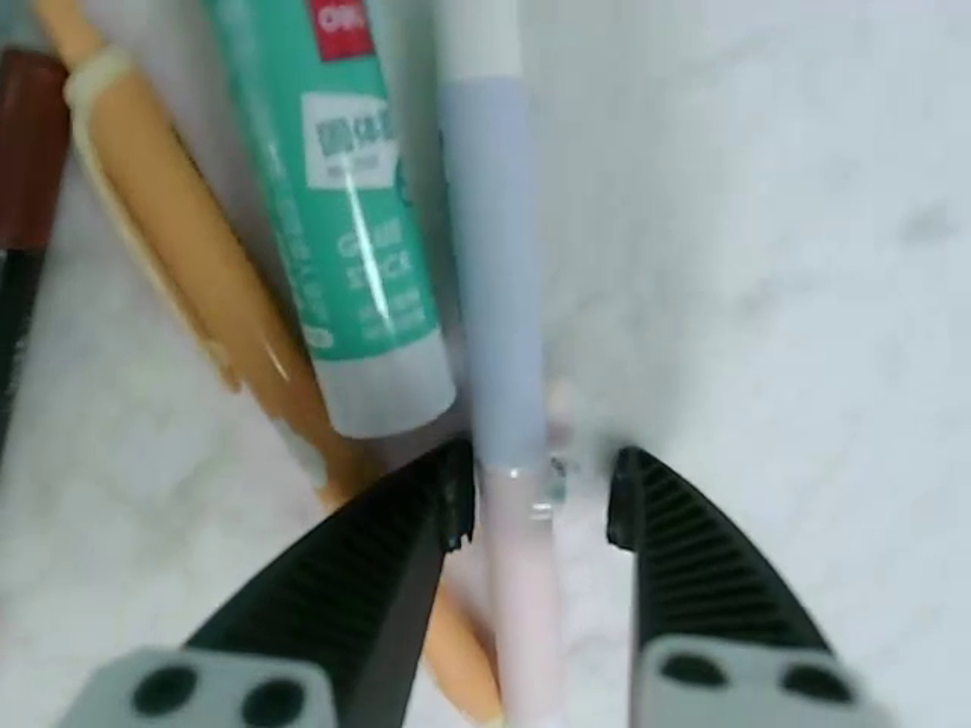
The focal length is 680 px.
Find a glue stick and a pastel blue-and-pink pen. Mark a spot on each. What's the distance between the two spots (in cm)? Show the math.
Glue stick: pixel (342, 211), depth ~ 9.2 cm
Pastel blue-and-pink pen: pixel (498, 304), depth ~ 10.8 cm
Offset across the image ~ 2.4 cm
Depth offset = 10.8 - 9.2 = 1.6 cm
Total distance = sqrt(offset across the image**2 + depth offset**2) = sqrt(2.4**2 + 1.6**2) = 2.9 cm
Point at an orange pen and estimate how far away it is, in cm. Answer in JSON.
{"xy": [197, 290], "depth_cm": 10.4}
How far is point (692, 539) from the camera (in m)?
0.102
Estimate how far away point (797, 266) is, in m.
0.117
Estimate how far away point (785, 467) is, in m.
0.133
